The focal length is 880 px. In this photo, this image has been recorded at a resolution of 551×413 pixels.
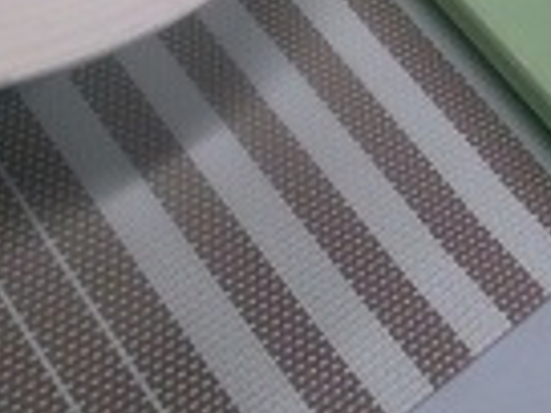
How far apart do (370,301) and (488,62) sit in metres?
0.070

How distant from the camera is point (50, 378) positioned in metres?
0.156

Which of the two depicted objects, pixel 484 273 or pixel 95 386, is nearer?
pixel 95 386

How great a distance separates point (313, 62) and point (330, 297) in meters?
0.056

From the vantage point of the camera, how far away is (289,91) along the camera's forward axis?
0.194m

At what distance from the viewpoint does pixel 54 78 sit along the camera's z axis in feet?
0.596

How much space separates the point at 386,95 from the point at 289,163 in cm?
3.1

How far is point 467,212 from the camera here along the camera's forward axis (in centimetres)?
19.2

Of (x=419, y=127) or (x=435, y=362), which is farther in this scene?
(x=419, y=127)

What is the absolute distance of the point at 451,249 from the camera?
187mm

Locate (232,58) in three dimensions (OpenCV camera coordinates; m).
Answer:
(-0.010, -0.033, 0.195)

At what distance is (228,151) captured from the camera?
0.605 ft

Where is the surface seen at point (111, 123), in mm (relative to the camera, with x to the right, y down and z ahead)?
(-34, -17, 181)

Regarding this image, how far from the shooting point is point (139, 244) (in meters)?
0.171

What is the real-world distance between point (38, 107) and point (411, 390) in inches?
3.67

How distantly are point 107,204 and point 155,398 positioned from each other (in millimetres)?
39

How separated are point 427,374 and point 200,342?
4.4 cm

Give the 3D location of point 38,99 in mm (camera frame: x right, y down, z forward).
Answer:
(-50, -22, 179)

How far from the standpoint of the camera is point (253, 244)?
6.96 inches

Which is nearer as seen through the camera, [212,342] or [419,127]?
[212,342]

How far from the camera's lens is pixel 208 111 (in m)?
0.187
